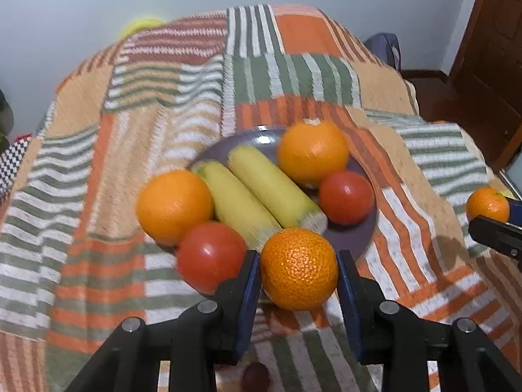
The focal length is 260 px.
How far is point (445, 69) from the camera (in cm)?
174.7
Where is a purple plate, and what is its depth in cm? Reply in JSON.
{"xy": [354, 238], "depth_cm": 21.2}
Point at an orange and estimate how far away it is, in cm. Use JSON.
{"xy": [297, 259], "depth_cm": 10.0}
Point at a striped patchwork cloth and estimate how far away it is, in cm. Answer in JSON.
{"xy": [267, 58], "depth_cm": 38.7}
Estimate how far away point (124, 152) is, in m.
0.25
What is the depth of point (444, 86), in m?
1.78
